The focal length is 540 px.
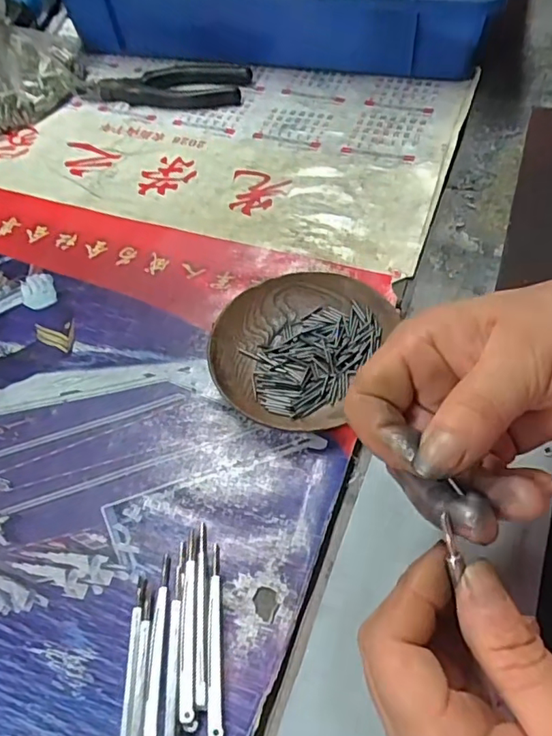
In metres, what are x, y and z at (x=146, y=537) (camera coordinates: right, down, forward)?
(-0.070, 0.092, 0.295)

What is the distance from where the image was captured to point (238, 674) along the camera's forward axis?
0.25 metres

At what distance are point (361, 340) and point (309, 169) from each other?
7.28 inches

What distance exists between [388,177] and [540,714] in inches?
14.85

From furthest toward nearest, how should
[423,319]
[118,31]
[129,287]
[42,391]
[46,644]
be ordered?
[118,31]
[129,287]
[42,391]
[46,644]
[423,319]

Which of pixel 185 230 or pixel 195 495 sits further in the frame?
pixel 185 230

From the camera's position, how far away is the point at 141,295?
391 mm

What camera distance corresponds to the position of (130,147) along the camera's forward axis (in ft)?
1.59

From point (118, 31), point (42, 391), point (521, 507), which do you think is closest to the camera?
point (521, 507)

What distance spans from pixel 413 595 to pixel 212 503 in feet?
0.47

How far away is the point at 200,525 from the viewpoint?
0.29m

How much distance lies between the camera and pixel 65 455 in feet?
1.07

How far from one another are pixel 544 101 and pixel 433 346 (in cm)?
39.1

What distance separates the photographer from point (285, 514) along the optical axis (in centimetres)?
29.3

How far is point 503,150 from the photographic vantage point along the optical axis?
44.4 cm

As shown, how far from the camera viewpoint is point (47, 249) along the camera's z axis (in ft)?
1.39

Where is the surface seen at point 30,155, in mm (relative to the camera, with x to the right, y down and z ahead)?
(-219, -190, 488)

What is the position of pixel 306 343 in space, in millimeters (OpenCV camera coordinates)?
(19, -16, 347)

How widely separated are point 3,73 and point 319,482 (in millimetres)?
469

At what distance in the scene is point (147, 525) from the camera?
298 millimetres

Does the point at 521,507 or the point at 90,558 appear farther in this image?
the point at 90,558

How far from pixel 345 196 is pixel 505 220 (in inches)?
4.79

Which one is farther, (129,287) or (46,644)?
(129,287)
